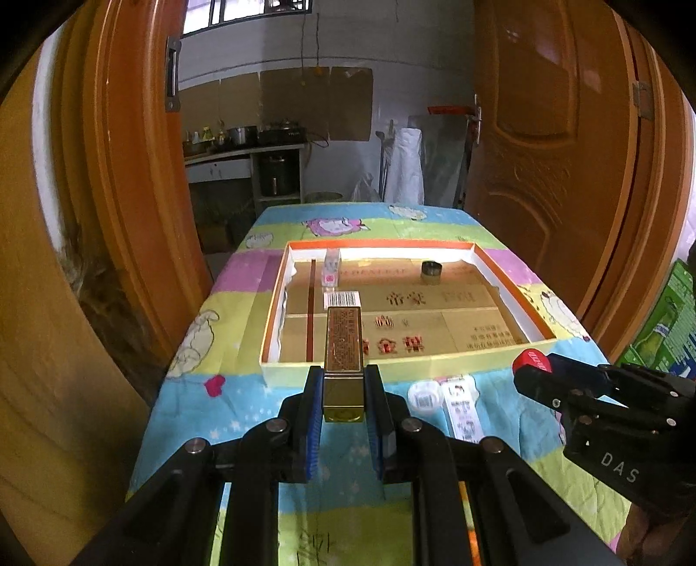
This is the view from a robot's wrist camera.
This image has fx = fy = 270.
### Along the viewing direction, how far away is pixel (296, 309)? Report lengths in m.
0.297

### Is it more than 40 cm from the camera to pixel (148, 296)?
No.

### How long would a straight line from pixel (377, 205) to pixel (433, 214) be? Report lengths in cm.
14.4

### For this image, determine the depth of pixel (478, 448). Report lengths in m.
0.065

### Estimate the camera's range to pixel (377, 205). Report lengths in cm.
64.0

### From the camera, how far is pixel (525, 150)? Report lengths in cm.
63.5

